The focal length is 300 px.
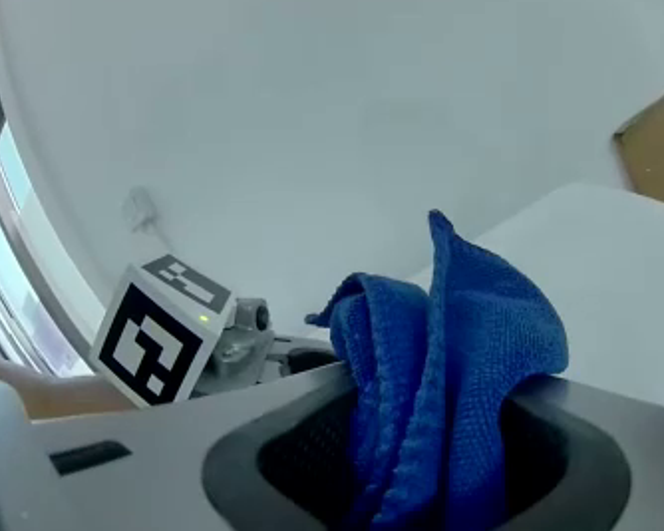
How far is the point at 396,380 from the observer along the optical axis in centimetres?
8.8

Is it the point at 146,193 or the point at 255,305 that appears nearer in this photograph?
the point at 255,305

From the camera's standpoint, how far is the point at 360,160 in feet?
1.986

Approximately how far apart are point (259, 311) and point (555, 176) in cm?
66.2

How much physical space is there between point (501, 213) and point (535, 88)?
294 mm

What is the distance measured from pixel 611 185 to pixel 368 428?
2.608 ft

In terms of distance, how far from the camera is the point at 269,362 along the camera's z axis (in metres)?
0.210

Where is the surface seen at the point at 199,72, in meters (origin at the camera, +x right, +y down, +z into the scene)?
(-0.322, -0.412, 0.599)

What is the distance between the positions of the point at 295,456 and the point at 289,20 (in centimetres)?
71.0

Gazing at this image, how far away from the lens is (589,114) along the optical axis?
44.6 centimetres

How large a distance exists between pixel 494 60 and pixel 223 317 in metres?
0.649

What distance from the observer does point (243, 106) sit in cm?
61.0

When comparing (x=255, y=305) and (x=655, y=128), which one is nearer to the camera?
(x=255, y=305)

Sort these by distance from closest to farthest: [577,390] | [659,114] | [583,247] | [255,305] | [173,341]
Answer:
[577,390] < [173,341] < [255,305] < [583,247] < [659,114]

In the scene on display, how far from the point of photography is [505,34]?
1.413 ft

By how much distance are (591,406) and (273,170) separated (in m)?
0.674

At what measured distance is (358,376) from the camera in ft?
0.312

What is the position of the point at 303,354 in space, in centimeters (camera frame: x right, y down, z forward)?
(-2.3, 6.9, 23.8)

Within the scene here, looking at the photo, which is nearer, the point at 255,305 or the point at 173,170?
the point at 255,305

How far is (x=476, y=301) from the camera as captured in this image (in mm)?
91

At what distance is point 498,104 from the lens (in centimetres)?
49.5

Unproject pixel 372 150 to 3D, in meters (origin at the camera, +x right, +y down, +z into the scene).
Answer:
(0.077, -0.239, 0.592)

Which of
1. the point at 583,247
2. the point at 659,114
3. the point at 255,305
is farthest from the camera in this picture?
the point at 659,114
